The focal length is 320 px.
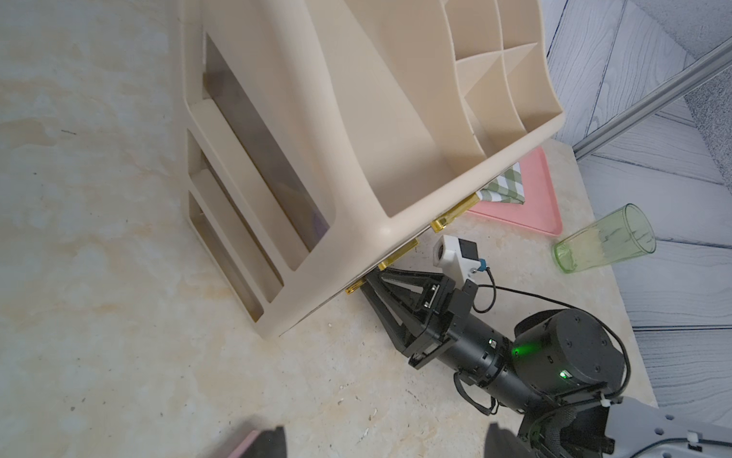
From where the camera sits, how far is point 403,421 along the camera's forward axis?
1.165 feet

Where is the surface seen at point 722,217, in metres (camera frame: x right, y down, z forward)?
(0.674, -0.020, 0.592)

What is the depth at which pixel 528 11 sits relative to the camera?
0.216 meters

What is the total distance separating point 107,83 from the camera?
1.172 ft

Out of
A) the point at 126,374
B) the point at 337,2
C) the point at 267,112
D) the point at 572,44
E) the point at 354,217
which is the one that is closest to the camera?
the point at 354,217

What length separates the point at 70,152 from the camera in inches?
12.48

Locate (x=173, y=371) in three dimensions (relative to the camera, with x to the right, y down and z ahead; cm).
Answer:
(-17.0, 11.9, 28.4)

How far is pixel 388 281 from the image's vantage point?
31.6 cm

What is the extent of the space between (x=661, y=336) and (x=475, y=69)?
0.779 meters

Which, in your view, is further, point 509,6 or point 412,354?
point 412,354

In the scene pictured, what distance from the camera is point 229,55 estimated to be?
0.161m

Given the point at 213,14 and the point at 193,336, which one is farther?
the point at 193,336

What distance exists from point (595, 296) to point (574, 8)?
48.1 centimetres

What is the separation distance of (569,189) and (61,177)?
33.41 inches

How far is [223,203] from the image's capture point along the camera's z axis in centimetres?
26.2

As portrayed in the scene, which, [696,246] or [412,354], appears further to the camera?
[696,246]

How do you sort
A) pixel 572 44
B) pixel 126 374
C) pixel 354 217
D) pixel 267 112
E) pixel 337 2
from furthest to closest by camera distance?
pixel 572 44 → pixel 126 374 → pixel 337 2 → pixel 267 112 → pixel 354 217

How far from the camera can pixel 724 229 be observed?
589mm

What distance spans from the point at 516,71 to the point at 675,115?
0.711 meters

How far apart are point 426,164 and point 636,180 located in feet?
2.571

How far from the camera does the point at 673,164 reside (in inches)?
26.08

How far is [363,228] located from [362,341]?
27.7 cm

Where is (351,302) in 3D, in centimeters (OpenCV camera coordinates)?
(-1.6, 8.4, 38.3)
